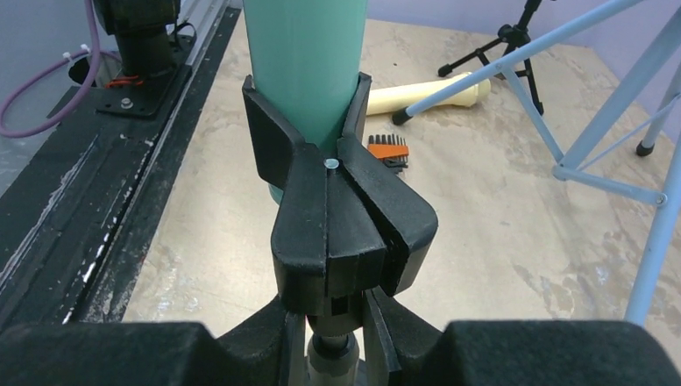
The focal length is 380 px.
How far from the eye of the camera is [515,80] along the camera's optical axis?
0.413 m

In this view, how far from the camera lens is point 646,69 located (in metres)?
0.333

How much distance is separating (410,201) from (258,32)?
0.068 m

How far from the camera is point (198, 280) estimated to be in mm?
344

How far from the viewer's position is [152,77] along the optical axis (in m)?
0.507

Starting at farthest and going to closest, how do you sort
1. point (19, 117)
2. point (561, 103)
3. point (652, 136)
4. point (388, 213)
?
point (561, 103)
point (652, 136)
point (19, 117)
point (388, 213)

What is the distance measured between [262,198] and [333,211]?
0.329 metres

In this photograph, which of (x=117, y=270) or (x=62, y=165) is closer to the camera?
(x=117, y=270)

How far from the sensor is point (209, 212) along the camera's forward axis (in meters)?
0.393

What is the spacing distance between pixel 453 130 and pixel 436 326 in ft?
0.959

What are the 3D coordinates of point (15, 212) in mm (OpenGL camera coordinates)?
(-306, -19, -355)

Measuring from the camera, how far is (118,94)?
479mm

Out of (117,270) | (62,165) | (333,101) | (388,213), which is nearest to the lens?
(388,213)

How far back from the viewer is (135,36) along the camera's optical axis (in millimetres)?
461

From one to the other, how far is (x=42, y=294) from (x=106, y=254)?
5.5 cm

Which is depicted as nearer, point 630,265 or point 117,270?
point 117,270

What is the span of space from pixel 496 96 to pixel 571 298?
1.128 feet

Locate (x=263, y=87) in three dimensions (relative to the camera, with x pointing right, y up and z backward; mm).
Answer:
(-26, 36, -128)

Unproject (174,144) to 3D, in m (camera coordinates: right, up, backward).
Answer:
(-0.197, 0.058, -0.451)

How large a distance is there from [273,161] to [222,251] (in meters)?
0.258

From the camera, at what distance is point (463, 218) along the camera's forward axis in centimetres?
42.8

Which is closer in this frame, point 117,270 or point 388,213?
point 388,213

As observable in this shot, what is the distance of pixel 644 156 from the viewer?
1.796ft
